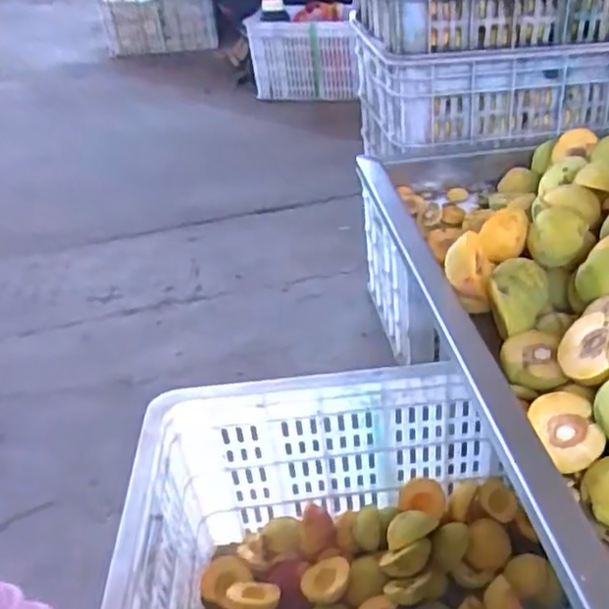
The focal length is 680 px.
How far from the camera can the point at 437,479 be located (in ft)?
2.909

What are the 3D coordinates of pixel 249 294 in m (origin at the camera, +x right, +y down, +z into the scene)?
(-0.116, -0.018, 1.555)

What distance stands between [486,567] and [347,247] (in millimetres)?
1024

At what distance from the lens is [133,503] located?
2.184ft

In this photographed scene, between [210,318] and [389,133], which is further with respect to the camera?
[210,318]

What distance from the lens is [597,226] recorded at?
2.175 feet

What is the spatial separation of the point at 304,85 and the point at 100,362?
1.702m

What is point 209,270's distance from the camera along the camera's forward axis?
1582 millimetres

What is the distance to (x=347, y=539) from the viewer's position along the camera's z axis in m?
0.879

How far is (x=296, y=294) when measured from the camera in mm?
1449

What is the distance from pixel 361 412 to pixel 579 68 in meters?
0.621

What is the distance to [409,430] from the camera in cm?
84.0

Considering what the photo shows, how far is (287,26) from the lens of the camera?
2.608 metres

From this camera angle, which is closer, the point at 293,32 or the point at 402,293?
the point at 402,293

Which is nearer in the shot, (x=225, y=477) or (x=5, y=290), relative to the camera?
(x=225, y=477)

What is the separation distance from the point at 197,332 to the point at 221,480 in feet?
1.942

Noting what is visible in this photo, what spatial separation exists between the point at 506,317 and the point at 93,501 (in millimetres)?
772

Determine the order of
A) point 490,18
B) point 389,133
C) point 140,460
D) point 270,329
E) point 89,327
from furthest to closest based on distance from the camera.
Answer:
point 89,327, point 270,329, point 389,133, point 490,18, point 140,460

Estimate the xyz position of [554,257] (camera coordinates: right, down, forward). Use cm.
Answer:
(24.5, -4.7, 64.3)

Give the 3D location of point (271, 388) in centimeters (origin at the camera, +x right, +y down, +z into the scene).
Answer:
(-3.6, 9.9, 80.0)

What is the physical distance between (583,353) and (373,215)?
34.04 inches

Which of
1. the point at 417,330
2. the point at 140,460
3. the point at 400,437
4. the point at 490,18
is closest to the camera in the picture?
the point at 140,460

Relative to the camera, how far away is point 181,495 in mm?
821
